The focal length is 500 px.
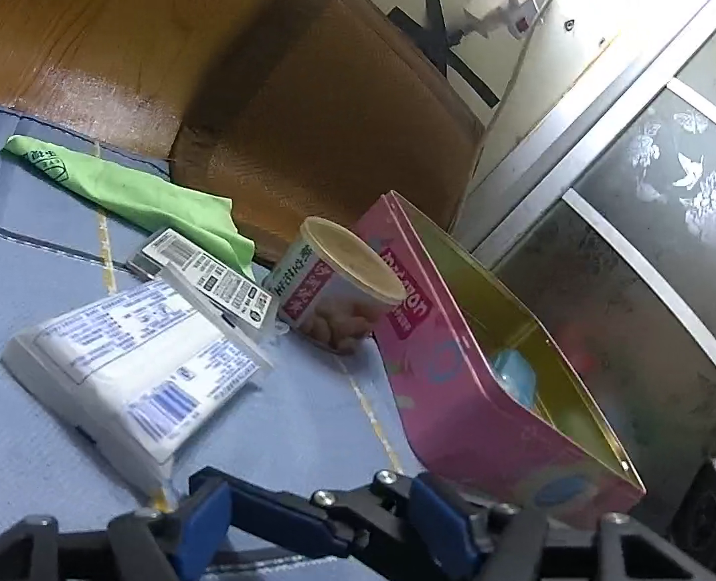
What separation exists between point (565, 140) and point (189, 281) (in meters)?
0.665

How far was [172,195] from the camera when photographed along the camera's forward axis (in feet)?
1.012

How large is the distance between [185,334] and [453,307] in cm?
18.9

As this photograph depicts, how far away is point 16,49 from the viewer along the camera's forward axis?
308 millimetres

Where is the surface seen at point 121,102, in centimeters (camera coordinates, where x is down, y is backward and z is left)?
(-17.8, -39.2, 20.7)

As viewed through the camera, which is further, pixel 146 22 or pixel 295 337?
pixel 146 22

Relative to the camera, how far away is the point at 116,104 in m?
0.387

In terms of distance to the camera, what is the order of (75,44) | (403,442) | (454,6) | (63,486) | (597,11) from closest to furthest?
(63,486), (403,442), (75,44), (454,6), (597,11)

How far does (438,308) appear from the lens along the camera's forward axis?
1.138ft

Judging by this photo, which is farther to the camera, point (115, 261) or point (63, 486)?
point (115, 261)

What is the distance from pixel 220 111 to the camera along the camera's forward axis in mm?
444

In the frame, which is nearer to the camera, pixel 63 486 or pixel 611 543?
pixel 611 543

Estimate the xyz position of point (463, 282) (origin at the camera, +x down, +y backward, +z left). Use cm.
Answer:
(-1.2, -60.9, -13.0)

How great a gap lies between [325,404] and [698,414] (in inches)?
21.76

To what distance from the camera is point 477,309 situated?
636 mm

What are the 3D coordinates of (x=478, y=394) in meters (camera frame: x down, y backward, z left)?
(0.059, -0.283, -0.072)

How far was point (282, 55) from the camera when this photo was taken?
0.435 meters

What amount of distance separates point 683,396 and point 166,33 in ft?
2.397

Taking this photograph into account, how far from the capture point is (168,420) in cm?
16.3

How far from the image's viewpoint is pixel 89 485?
0.136 m

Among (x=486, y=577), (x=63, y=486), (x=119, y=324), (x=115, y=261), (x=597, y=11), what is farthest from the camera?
(x=597, y=11)

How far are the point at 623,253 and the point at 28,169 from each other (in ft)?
2.334

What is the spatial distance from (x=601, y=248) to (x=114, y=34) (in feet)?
2.197
